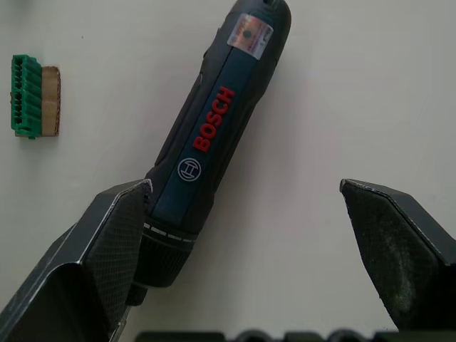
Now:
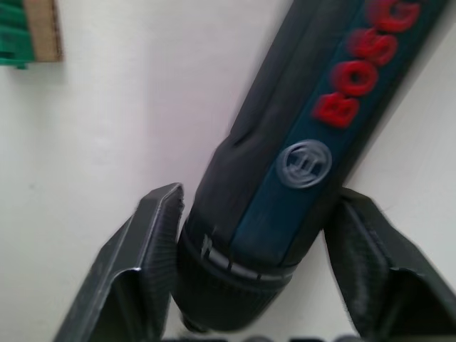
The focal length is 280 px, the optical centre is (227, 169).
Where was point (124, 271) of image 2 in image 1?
on the gripper
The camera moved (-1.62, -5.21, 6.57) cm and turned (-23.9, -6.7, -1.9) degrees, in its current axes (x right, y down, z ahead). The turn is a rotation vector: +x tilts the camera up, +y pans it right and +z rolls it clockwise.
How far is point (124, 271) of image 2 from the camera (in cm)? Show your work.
In image 1: it moves with the camera, so can't triangulate
Depth ~ 5.9 cm
